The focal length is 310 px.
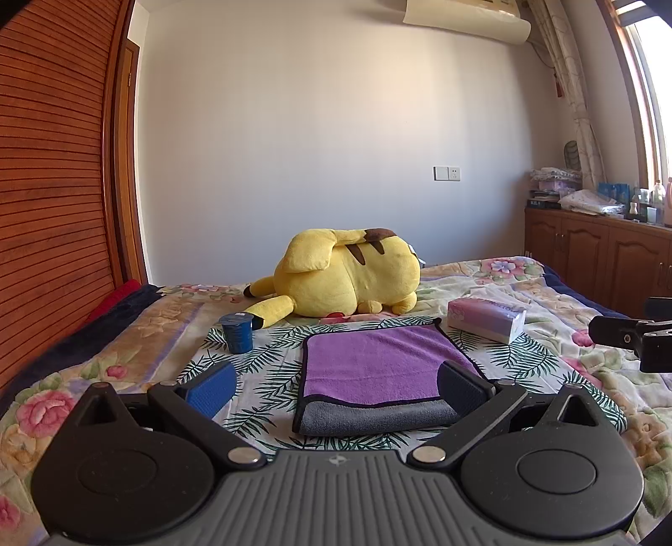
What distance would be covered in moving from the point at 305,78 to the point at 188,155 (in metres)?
0.836

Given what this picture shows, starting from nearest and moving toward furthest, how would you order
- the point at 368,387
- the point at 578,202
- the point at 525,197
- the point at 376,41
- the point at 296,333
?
the point at 368,387, the point at 296,333, the point at 578,202, the point at 376,41, the point at 525,197

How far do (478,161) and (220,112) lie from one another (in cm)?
159.6

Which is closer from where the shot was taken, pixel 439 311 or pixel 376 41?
pixel 439 311

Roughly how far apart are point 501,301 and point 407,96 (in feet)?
5.077

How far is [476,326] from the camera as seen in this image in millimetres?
589

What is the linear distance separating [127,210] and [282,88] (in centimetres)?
116.3

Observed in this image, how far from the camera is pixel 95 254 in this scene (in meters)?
0.684

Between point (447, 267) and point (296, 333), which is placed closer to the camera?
point (296, 333)

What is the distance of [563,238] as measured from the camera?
4.664 ft

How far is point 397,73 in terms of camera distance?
60.64 inches

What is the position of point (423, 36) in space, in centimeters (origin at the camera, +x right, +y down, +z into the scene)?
(54.4, -163.8, 146.0)

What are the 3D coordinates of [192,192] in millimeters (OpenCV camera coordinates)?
(-875, -591, 1665)

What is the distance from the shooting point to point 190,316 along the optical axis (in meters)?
0.756

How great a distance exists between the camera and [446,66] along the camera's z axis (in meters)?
1.526

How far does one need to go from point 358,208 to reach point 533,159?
126.8 cm

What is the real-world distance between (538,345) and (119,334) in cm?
91.1

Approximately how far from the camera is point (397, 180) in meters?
1.724

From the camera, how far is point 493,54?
4.856ft

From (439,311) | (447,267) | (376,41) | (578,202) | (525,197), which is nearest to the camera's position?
(439,311)

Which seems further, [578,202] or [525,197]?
[525,197]

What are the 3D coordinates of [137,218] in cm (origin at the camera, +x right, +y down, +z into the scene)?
(-124.7, -44.8, 160.5)

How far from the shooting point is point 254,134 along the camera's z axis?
160.2 cm
